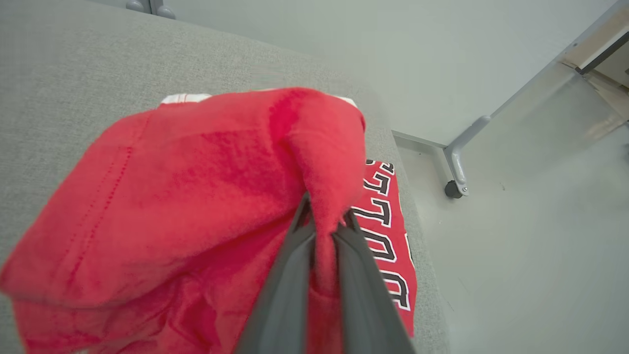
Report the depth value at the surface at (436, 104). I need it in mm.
813 mm, roughly.
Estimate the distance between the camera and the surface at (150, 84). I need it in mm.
Looks like 236 mm.
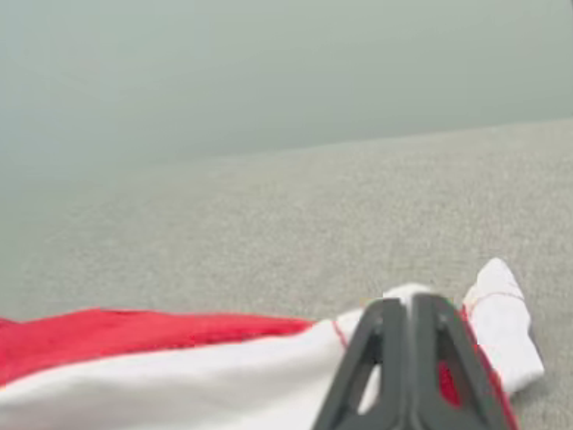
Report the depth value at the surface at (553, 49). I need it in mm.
668 mm, roughly.
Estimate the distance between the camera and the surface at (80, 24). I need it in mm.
Looks like 896 mm.
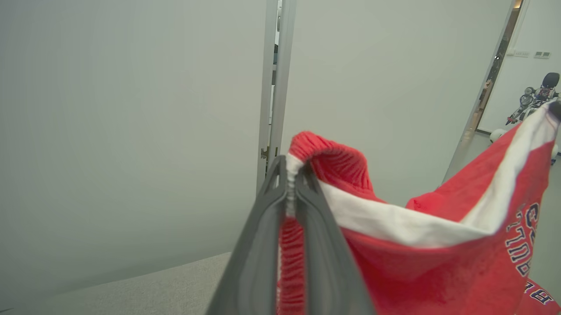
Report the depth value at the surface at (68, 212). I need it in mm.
519 mm, roughly.
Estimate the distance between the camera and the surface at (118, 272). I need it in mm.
Looks like 639 mm.
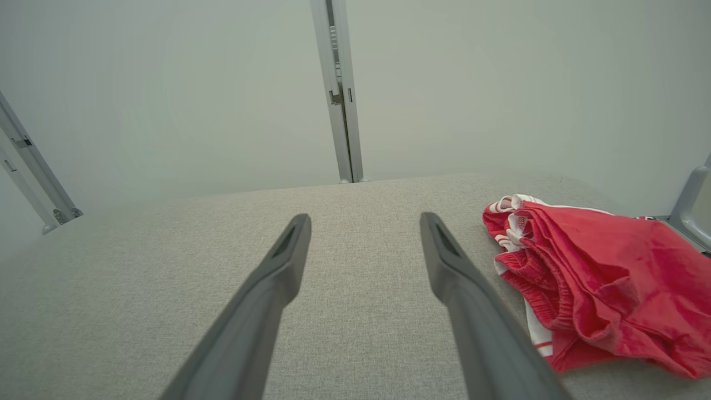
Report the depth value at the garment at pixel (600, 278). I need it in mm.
185 mm, roughly.
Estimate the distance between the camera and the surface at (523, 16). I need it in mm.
Looks like 606 mm.
